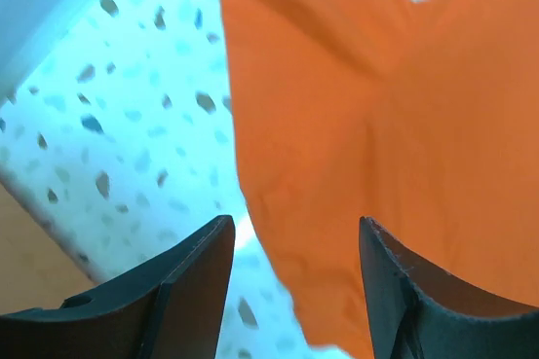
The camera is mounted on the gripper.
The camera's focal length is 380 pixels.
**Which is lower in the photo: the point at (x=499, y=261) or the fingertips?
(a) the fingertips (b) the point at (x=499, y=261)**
b

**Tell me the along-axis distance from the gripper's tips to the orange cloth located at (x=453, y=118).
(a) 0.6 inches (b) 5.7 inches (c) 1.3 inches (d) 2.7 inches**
b

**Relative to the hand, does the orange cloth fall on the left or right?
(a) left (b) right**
b

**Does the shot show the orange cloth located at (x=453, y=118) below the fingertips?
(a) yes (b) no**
b

